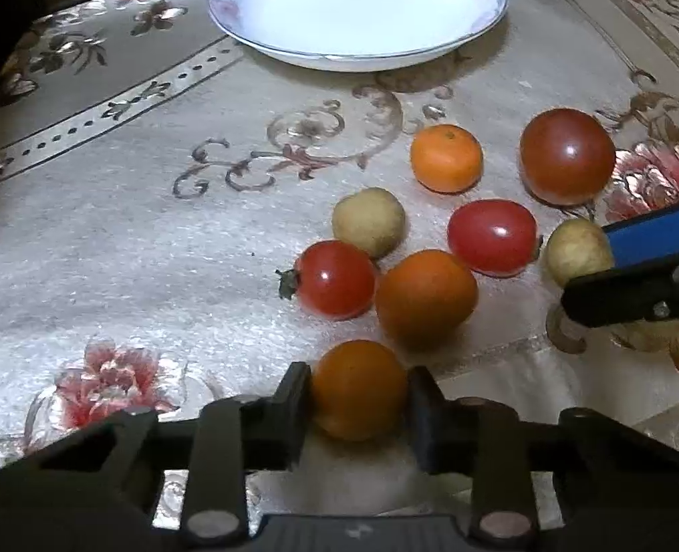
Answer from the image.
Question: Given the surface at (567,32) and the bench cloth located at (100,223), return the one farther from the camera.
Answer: the surface at (567,32)

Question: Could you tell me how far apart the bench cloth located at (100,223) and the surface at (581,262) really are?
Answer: 8 in

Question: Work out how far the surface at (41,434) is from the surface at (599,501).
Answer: 7 in

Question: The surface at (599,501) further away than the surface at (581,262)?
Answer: no

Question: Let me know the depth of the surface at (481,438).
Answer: 3 in

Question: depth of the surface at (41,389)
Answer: 7 in

